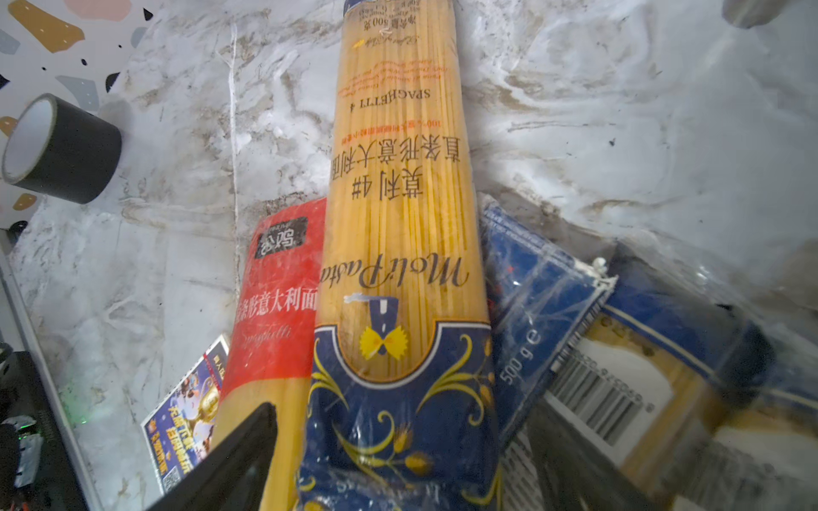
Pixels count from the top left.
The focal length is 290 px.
What left/right and up/down correction puts the blue box located at <540, 300> dead ahead of the jaws? I need it in mm. right: 57 and up: 19
What forward distance along the approach axis separates the fingertips from the blue box located at <540, 300>? I need it in mm. Just the number. 34
